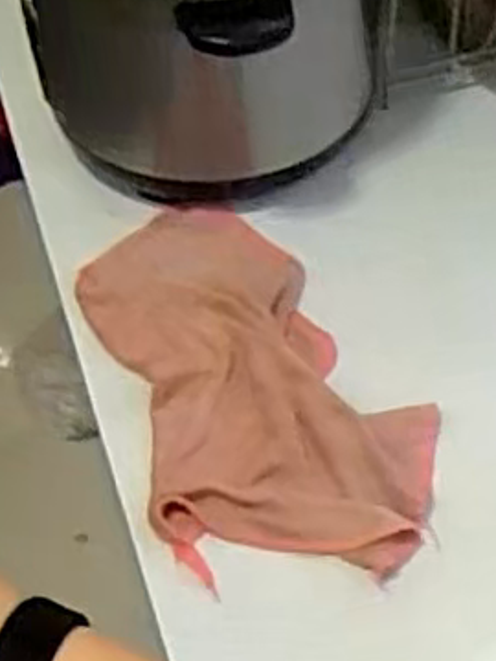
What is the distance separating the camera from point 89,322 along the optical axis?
2.761 feet

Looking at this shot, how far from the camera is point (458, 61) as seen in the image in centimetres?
94.2

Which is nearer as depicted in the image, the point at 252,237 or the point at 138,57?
the point at 138,57

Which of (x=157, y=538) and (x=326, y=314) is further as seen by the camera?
(x=326, y=314)

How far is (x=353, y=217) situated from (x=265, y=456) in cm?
26.6

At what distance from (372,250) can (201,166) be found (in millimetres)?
156

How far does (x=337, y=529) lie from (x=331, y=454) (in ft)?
0.17

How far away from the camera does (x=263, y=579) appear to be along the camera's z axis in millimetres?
709

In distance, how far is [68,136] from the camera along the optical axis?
910mm

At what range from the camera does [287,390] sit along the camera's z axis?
774 millimetres

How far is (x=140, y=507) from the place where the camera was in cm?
72.8

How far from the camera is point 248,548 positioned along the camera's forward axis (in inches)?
28.31

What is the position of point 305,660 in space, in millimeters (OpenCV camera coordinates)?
(33, 188, 673)

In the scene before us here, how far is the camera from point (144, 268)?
2.834 feet

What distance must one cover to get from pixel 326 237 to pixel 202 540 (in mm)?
294

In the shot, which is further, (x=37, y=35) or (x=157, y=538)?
(x=37, y=35)

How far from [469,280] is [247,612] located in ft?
1.16

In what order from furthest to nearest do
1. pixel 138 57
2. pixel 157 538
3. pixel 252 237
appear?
pixel 252 237 → pixel 138 57 → pixel 157 538

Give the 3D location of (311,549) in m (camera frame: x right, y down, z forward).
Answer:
(0.039, 0.133, 0.712)

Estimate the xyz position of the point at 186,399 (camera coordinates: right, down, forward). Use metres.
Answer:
(-0.040, 0.045, 0.784)

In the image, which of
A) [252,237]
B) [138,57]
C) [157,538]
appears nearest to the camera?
[157,538]

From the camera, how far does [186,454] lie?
0.75 metres

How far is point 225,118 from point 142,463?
0.24 m
